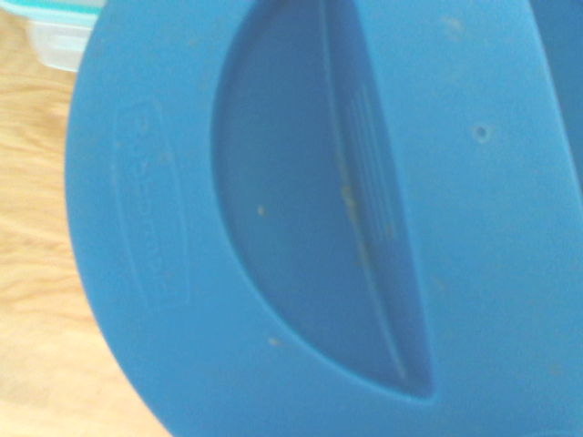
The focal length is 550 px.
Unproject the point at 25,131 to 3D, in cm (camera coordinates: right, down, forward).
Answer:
(-16.7, -5.1, 34.7)

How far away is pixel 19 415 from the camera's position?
1.091 ft

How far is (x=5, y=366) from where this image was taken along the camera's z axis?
335 mm

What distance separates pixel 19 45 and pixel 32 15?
0.072m

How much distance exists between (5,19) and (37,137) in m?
0.079

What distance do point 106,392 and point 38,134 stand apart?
16.5 centimetres

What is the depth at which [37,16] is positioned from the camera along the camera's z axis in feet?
0.952

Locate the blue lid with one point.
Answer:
(301, 219)

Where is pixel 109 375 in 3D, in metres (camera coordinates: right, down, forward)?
(-0.111, 0.098, 0.337)

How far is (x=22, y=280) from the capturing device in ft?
1.114

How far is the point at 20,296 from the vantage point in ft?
1.111

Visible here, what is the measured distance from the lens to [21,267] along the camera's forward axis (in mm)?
340

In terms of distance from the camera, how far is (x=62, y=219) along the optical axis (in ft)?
1.128

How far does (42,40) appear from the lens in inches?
11.79

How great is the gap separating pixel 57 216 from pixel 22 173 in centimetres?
3.5
